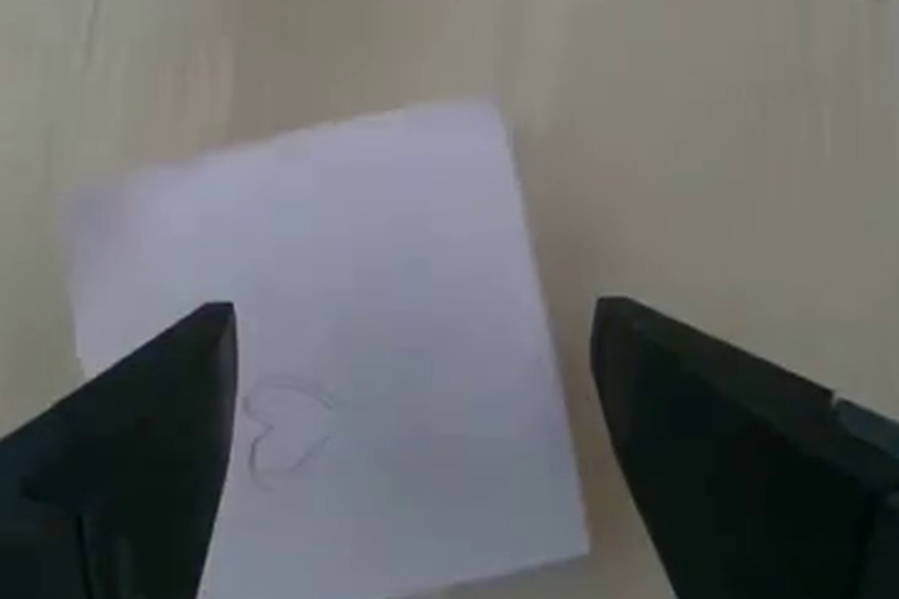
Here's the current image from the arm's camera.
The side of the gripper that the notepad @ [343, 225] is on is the left.
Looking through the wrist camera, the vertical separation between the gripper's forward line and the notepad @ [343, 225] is 11mm up.
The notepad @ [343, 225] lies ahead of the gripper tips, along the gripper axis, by 17mm.
